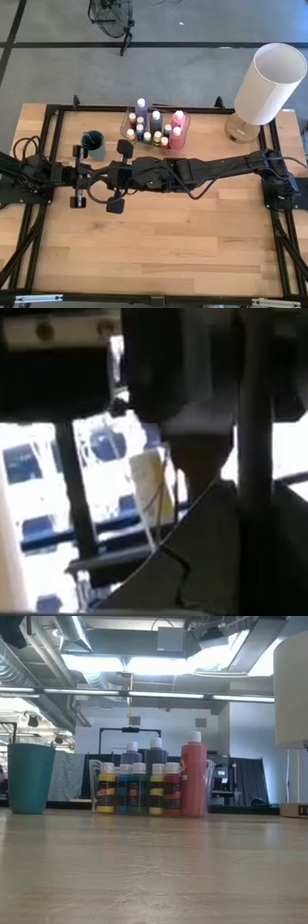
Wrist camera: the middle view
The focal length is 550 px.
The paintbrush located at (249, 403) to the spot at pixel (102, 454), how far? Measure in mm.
2646 millimeters.
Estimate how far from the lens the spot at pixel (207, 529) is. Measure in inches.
3.2 inches.
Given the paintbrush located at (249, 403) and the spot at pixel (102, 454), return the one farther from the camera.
The spot at pixel (102, 454).
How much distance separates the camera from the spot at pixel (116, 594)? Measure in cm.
6.4 centimeters.
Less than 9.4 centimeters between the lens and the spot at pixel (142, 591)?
Yes.
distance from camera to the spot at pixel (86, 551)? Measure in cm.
129.4 centimeters.
